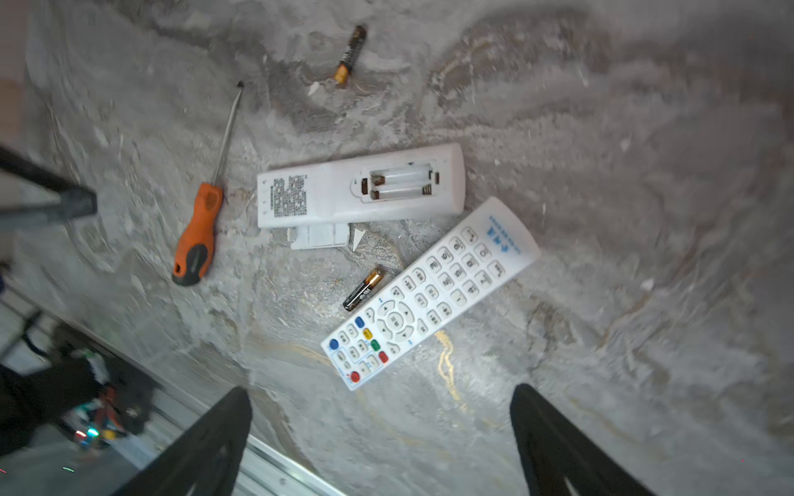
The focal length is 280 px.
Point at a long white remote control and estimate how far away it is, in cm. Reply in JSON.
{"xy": [489, 249], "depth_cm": 18.8}
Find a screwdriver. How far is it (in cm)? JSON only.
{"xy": [197, 242], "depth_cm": 27.4}
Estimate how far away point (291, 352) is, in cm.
27.2
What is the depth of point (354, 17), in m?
0.233
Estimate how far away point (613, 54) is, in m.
0.179
